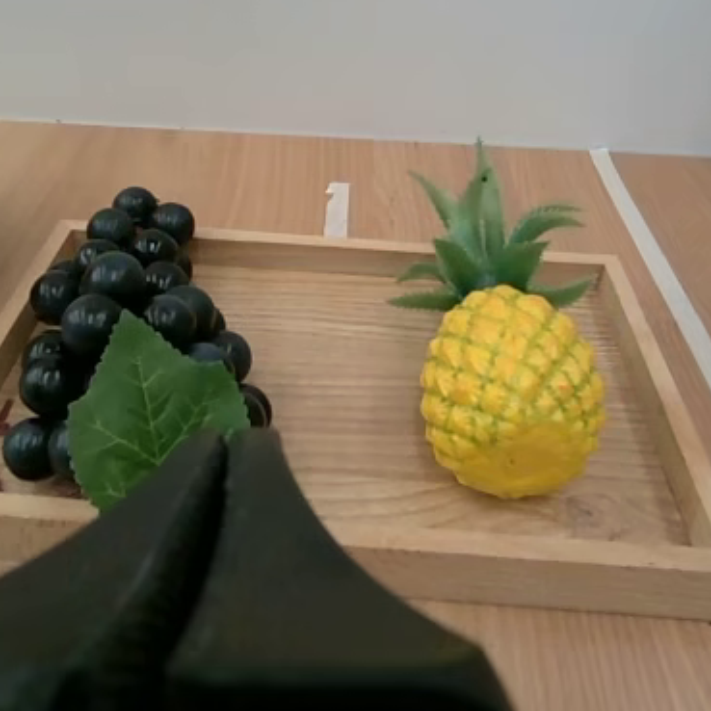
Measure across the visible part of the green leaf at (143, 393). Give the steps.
True span ≈ 4.3 cm
Edges: (69, 437), (201, 361)
Span in the image = √((201 − 69)² + (437 − 361)²) = 152 px
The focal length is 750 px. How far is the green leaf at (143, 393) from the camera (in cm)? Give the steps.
Depth = focal length × true span ÷ span in the image = 750 × 4.3 ÷ 152 = 21.2 cm
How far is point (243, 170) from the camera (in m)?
0.449
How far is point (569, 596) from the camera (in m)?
0.225
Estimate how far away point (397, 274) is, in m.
0.348
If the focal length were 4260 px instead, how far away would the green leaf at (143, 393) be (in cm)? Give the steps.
Depth = focal length × true span ÷ span in the image = 4260 × 4.3 ÷ 152 = 120.5 cm
